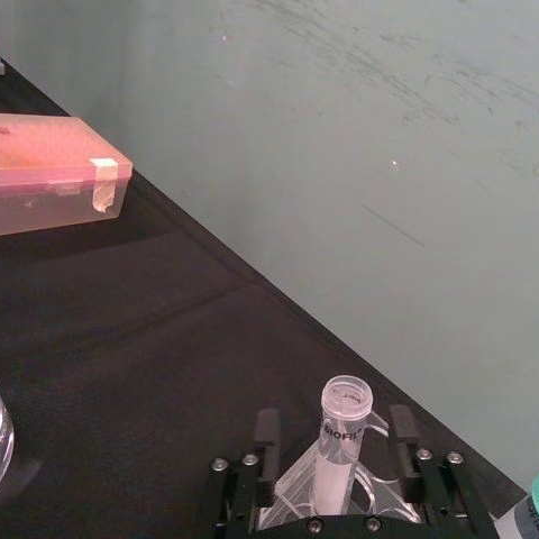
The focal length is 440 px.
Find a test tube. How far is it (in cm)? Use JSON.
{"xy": [347, 399], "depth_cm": 16.6}
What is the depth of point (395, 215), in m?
0.707
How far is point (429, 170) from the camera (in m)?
0.660
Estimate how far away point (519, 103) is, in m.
0.576
